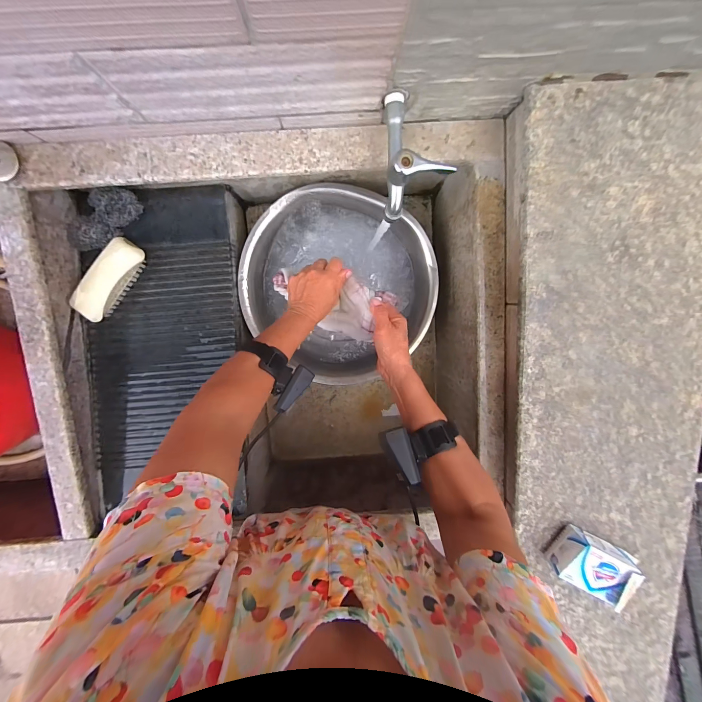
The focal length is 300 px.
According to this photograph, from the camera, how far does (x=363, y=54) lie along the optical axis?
0.276 meters

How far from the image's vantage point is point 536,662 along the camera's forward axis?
196mm

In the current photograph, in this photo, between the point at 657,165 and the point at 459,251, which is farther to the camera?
the point at 459,251

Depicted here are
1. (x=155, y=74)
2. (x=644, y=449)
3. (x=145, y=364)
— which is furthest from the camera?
(x=145, y=364)

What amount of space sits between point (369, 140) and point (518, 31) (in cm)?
17.4

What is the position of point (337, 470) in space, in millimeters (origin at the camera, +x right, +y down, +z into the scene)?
(-27, 249, 615)

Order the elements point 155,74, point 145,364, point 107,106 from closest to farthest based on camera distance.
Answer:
point 155,74
point 107,106
point 145,364

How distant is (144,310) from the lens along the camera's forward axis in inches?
19.16

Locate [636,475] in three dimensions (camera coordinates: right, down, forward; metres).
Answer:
(0.393, 0.171, 0.407)

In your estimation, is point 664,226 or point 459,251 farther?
point 459,251

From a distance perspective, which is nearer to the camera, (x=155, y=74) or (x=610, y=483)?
(x=155, y=74)

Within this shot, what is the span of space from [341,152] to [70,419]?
0.537 metres

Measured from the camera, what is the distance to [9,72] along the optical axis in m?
0.267

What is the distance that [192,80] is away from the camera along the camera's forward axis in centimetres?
29.1

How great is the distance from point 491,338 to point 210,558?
0.404m

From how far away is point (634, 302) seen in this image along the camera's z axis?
0.370 meters

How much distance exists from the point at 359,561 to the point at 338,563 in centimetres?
2.1

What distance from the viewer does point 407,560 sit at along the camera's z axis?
0.290 metres

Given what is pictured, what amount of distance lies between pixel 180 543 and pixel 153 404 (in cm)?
36.3

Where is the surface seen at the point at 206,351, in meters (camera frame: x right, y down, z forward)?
(-0.242, 0.000, 0.494)

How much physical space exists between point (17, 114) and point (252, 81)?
26.5cm

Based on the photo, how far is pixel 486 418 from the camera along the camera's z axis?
1.435 ft

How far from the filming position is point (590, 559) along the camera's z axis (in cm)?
38.5
